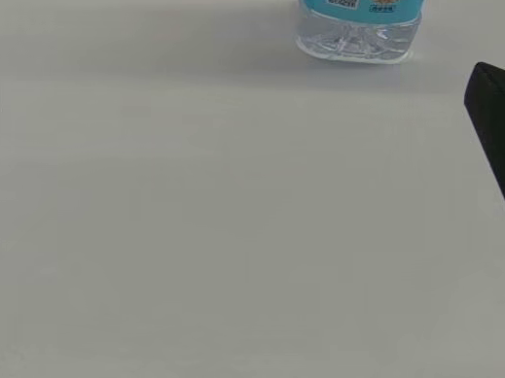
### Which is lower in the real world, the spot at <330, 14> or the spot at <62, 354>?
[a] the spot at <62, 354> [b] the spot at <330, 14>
a

